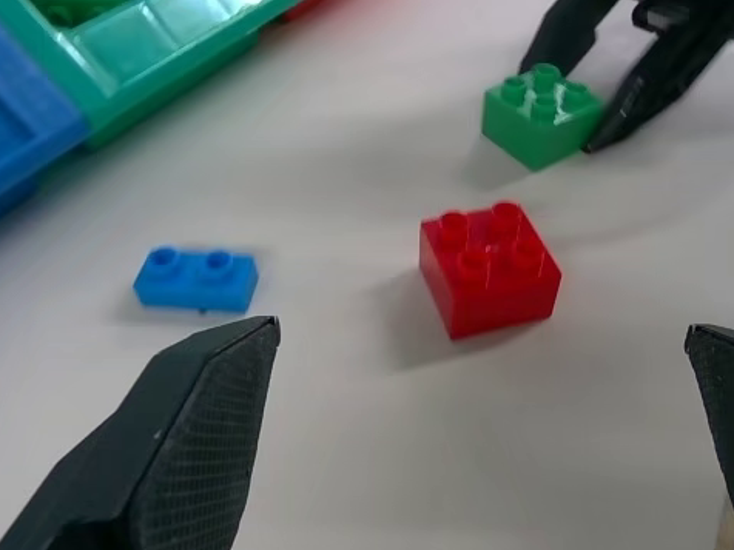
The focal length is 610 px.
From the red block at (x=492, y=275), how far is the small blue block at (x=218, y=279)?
Around 7.9 cm.
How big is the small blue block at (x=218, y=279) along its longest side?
Around 3.4 cm.
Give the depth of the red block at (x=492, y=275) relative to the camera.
Around 17.1 cm.
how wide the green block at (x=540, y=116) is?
Around 3.9 cm.
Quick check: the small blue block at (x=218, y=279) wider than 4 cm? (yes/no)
No.
